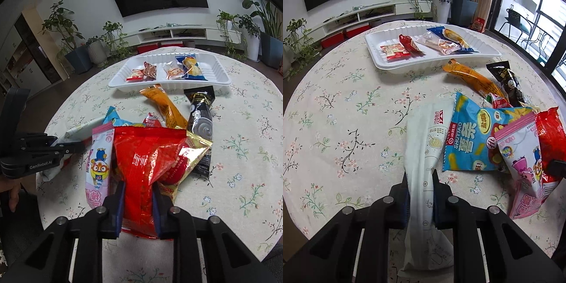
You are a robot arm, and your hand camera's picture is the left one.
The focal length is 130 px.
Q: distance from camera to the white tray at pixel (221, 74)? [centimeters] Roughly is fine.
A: 24 centimeters
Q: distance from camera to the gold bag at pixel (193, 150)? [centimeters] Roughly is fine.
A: 13 centimeters
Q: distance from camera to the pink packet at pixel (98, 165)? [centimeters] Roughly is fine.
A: 14 centimeters
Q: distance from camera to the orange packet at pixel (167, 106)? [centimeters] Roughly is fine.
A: 21 centimeters
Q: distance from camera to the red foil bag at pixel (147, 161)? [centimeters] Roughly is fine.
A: 11 centimeters
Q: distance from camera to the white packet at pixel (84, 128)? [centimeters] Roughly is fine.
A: 21 centimeters
